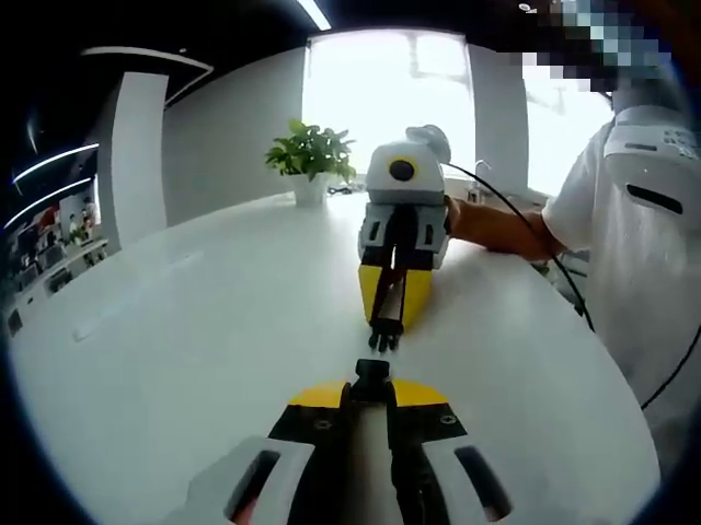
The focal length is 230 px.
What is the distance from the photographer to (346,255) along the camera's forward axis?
34.1 cm

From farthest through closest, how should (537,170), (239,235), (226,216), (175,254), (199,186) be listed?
(199,186)
(537,170)
(226,216)
(239,235)
(175,254)

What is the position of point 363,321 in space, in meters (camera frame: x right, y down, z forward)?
(0.002, 0.039, 0.195)

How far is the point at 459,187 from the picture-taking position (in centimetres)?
200.4

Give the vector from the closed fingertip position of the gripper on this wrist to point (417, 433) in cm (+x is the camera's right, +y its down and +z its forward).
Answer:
(2.1, 0.2, -6.2)

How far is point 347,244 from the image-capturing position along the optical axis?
1.274 feet

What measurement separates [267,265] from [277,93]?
2.44m

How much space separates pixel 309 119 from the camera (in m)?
1.95

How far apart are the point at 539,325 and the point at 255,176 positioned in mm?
2583

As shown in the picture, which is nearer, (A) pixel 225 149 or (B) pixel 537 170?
(B) pixel 537 170

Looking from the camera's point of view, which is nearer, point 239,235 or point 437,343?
point 437,343

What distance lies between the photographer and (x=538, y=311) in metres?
0.19

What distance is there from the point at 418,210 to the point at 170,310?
30.2 centimetres

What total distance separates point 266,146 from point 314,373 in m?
2.49

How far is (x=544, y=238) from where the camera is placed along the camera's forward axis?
300mm

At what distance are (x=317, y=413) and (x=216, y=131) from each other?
9.757ft

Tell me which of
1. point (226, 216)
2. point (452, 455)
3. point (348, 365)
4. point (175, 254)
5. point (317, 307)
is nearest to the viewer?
point (452, 455)

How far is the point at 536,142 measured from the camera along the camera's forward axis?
153.8cm

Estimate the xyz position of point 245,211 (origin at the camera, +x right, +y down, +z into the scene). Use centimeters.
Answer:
(-46.3, -25.7, 82.9)

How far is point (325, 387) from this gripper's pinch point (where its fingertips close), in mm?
27

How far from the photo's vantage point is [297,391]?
5.01 inches

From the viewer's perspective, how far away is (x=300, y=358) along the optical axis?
154 mm

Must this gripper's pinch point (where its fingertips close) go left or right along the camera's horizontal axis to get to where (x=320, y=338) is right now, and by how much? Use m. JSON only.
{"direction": "left", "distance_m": 0.029}

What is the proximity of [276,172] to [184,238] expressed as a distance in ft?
6.26

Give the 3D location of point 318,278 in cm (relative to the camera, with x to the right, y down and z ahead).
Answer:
(-5.1, 0.3, 27.2)

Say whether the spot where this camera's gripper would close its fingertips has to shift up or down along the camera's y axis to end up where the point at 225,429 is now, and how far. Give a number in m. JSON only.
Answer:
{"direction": "down", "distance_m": 0.037}
